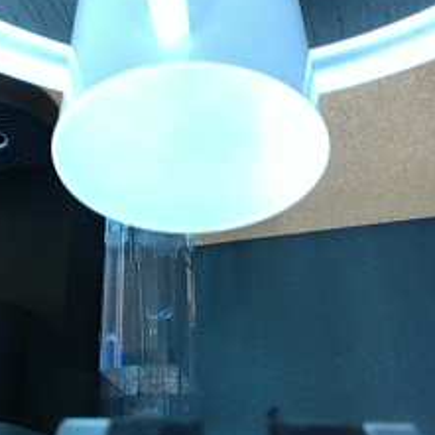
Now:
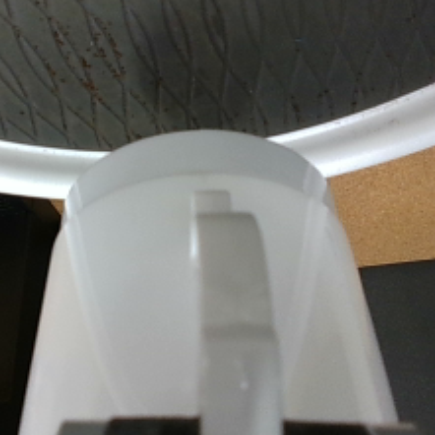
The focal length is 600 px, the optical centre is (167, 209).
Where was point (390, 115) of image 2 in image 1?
[417, 25]
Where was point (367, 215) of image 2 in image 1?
[385, 169]
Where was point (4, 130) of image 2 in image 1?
hidden
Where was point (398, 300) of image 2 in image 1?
[413, 253]
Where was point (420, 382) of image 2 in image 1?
[433, 329]
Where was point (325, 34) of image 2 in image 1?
out of view
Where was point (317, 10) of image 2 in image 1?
out of view
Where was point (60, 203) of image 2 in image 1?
hidden
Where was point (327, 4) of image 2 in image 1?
out of view
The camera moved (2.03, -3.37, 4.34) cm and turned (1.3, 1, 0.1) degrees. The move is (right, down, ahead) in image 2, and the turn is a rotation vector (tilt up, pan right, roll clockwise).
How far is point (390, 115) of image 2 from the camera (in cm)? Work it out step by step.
In image 1: (417, 25)
Lens distortion: small
Without the rotation = (417, 25) rotated by (-1.3, -1, -0.1) degrees = (403, 41)
Disparity in y = 41 − 115 = -74 px
Pixels from centre = 41 − 209 = -168 px
Depth = (focal length × move down − pixels from centre × move ahead) / disparity = (600 × (-3.37) − (-168) × 4.34) / (-74) = (-2022 − (-729.12)) / (-74) = -1292.88 / (-74) = 17.5 cm
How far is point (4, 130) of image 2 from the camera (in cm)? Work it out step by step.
In image 1: hidden, so can't triangulate
Estimated depth ≈ 18.9 cm
